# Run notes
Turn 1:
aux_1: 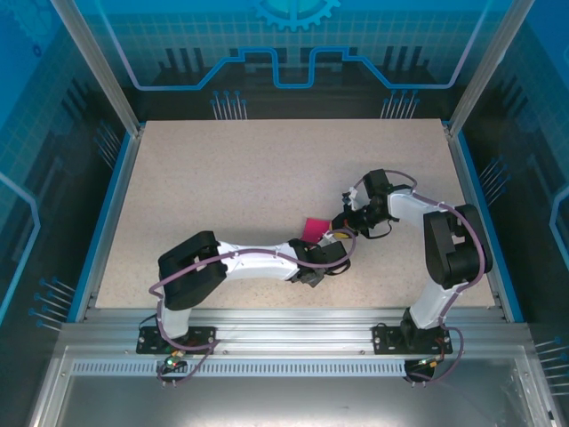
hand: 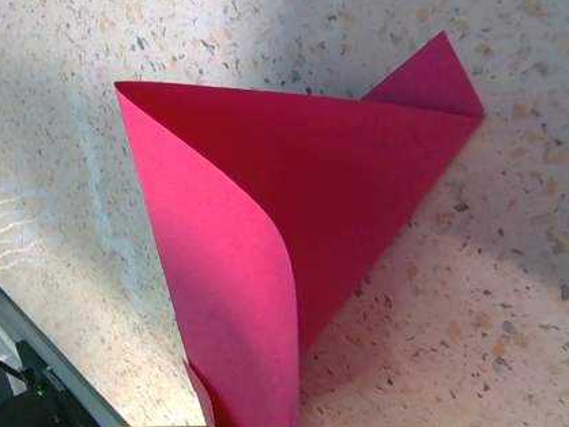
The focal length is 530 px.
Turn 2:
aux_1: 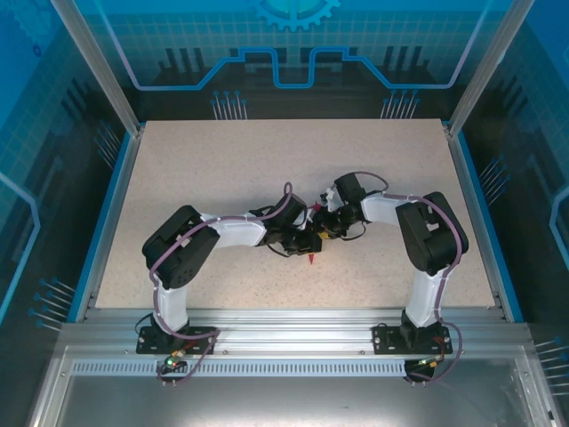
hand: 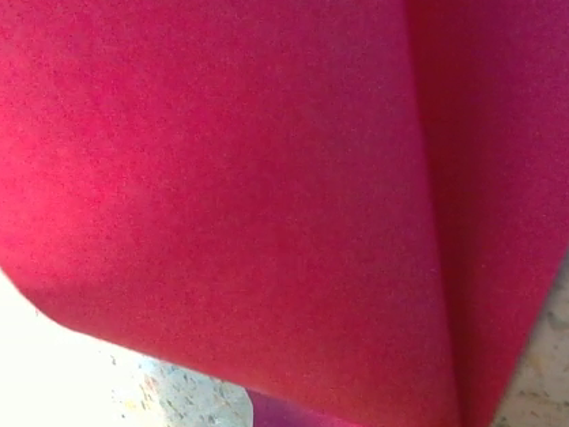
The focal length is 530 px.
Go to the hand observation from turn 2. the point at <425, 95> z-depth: 65 millimetres
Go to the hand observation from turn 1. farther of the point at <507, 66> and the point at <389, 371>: the point at <389, 371>
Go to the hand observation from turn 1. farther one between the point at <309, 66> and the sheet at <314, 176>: the point at <309, 66>
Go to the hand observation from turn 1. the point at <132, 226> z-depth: 246 millimetres
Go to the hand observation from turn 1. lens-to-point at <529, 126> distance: 97 millimetres
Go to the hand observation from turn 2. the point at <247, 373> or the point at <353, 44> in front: the point at <353, 44>
